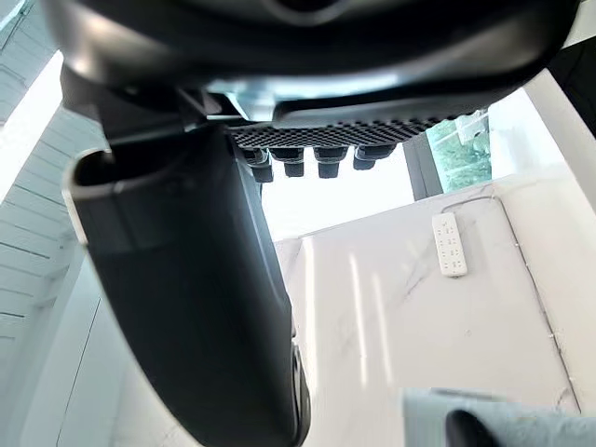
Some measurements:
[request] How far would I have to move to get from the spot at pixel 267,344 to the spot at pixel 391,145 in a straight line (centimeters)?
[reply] 8.3 centimeters
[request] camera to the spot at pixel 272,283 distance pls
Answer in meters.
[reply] 0.069 meters
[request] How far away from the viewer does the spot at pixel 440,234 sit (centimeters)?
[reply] 91.0 centimeters
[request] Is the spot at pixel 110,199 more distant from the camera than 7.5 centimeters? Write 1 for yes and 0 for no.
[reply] 0
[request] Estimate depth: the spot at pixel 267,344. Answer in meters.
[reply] 0.063 meters
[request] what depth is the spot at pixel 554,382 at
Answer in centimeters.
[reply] 61.2 centimeters
